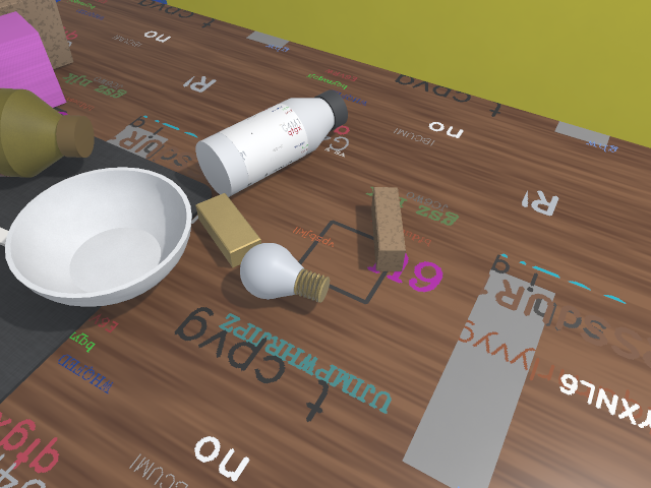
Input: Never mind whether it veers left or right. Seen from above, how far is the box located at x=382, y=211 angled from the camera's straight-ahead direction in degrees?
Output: 1
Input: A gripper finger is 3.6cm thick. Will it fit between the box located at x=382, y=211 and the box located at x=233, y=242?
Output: Yes.
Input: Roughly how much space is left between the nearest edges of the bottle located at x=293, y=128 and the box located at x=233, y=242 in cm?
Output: 0.4
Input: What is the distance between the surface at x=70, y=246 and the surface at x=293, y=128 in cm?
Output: 17.3
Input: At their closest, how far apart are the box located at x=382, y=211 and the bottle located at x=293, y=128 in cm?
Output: 6.6
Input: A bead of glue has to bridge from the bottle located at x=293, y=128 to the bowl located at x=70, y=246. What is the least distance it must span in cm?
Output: 3.5
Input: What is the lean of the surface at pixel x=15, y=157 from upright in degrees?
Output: 3
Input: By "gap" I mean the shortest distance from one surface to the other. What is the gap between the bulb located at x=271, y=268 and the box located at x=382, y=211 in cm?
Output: 3.7
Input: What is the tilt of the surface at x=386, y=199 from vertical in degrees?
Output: 90
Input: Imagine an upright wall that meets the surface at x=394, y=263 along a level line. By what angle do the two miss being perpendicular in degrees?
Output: 90
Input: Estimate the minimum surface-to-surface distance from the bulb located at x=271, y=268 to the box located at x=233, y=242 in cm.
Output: 1.0
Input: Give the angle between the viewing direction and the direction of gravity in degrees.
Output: 42
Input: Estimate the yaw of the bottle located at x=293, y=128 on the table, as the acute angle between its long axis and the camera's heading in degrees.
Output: 48
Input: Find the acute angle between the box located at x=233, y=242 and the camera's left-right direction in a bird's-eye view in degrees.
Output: 57
